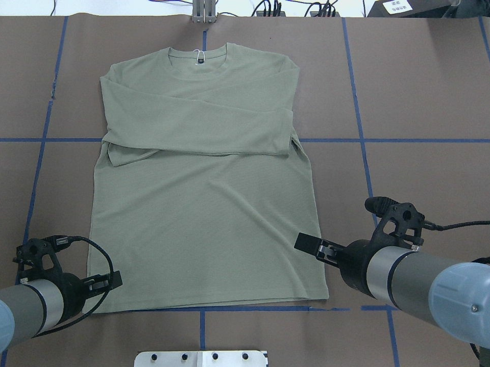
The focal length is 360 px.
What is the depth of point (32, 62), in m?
0.978
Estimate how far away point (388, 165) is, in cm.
88.2
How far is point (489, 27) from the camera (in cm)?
103.4
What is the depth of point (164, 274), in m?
0.780
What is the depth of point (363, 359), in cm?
72.8
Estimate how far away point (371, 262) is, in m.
0.459
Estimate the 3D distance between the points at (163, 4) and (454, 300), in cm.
118.7
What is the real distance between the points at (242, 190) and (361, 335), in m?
0.397
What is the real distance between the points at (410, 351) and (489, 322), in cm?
49.2
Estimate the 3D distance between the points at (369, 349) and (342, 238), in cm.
23.2
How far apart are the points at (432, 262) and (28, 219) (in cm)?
79.3
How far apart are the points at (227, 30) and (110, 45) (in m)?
0.335
